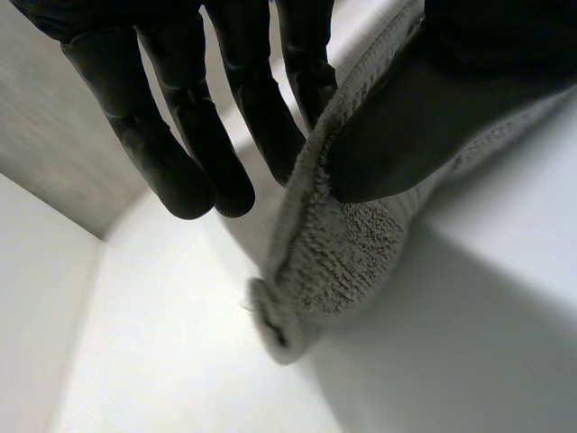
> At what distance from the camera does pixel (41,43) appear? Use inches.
22.1 inches
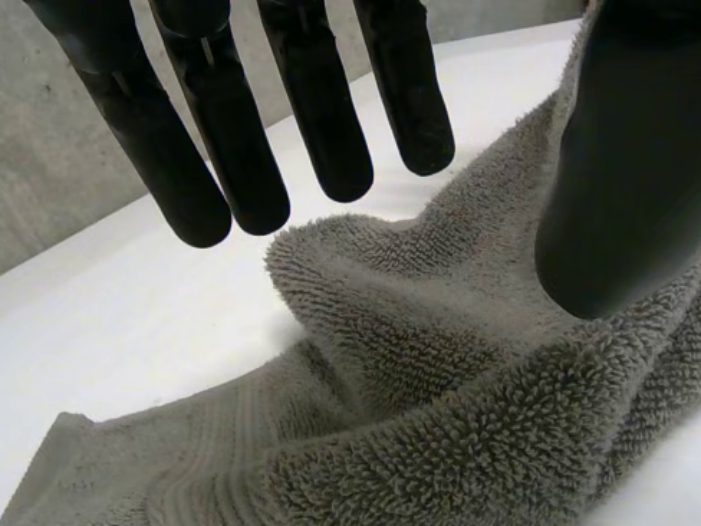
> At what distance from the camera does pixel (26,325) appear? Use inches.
18.7 inches
